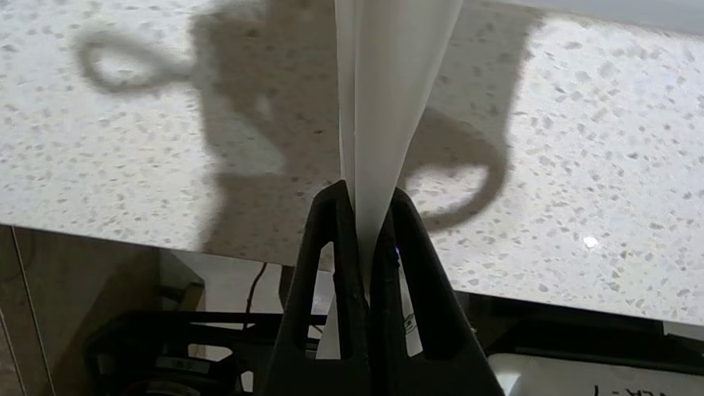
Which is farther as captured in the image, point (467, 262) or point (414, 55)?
point (467, 262)

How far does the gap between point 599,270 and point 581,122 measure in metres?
0.082

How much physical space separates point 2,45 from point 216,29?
0.092 metres

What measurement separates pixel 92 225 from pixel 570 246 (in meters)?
0.240

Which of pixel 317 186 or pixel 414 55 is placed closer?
pixel 414 55

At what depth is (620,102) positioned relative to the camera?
8.72 inches

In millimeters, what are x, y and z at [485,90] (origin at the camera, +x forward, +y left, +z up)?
(218, -54, 44)

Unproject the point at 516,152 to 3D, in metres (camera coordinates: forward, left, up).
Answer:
(0.232, -0.071, 0.020)

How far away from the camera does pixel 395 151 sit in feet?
0.356

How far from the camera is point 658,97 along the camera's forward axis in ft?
0.724

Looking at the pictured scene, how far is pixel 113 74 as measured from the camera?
0.707 ft

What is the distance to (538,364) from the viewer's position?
41.5 centimetres

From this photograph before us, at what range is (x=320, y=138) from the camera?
0.756 feet

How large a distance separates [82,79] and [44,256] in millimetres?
563

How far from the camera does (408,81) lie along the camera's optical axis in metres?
0.102

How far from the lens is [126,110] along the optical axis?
0.224 meters

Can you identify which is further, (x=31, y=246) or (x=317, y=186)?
(x=31, y=246)
